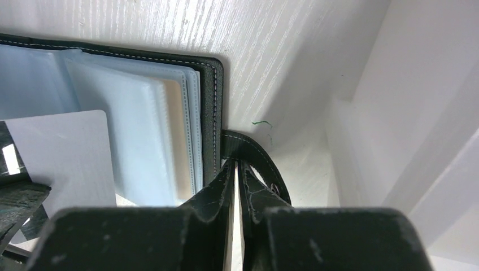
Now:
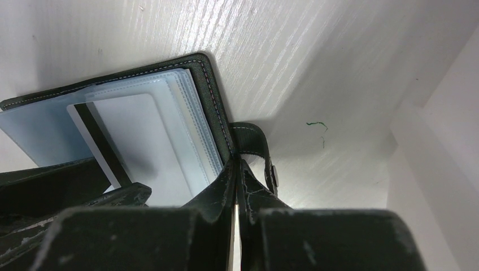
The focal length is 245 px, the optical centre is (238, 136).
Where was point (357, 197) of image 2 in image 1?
[311, 189]
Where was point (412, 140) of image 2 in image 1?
[348, 132]
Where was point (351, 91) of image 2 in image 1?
[286, 91]
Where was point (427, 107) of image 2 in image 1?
[355, 101]
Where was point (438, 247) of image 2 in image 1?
hidden
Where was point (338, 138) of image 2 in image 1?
[282, 135]
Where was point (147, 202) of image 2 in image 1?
hidden
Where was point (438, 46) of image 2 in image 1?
[352, 45]
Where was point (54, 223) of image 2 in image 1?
on the gripper
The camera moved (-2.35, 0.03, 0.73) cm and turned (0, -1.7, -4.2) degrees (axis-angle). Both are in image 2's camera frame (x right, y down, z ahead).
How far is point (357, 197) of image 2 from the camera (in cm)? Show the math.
In image 1: (311, 189)
Lens distortion: small
Without the rotation = (311, 189) rotated by (0, 1.7, 4.2) degrees = (315, 195)
Parallax in x = 315 - 357 = -42 px
Pixels from centre = 315 - 238 = 77 px
Depth = (focal length * move right - pixels from centre * move ahead) / parallax = (245 * (-2.35) - 77 * 0.73) / (-42) = (-575.75 - 56.21) / (-42) = -631.96 / (-42) = 15.0 cm
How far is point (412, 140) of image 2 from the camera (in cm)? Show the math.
In image 1: (348, 132)
Lens distortion: small
Without the rotation = (348, 132) rotated by (0, 1.7, 4.2) degrees = (357, 140)
Parallax in x = 357 - 412 = -55 px
Pixels from centre = 357 - 238 = 119 px
Depth = (focal length * move right - pixels from centre * move ahead) / parallax = (245 * (-2.35) - 119 * 0.73) / (-55) = (-575.75 - 86.87) / (-55) = -662.62 / (-55) = 12.0 cm
